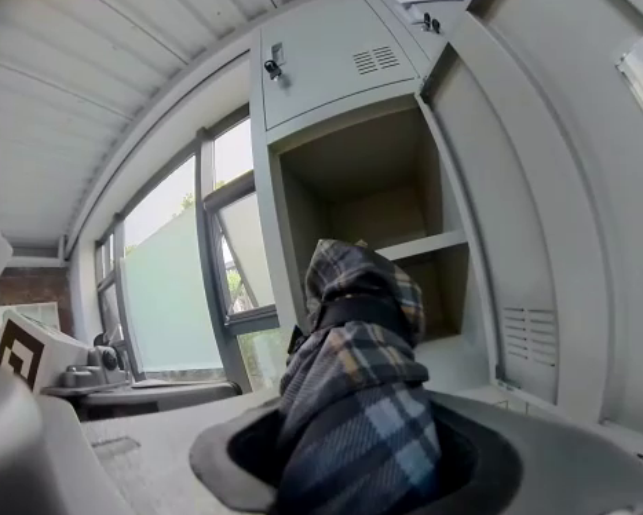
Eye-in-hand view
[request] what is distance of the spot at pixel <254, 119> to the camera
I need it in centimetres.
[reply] 36 centimetres.
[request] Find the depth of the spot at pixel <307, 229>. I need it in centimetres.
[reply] 48 centimetres.
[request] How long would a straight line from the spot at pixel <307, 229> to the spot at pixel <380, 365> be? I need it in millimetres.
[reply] 424 millimetres.
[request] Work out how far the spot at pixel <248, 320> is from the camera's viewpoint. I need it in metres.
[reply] 1.19 metres.
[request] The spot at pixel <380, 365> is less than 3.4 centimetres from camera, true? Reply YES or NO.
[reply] NO.
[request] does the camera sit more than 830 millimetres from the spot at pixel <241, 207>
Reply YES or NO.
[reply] YES.
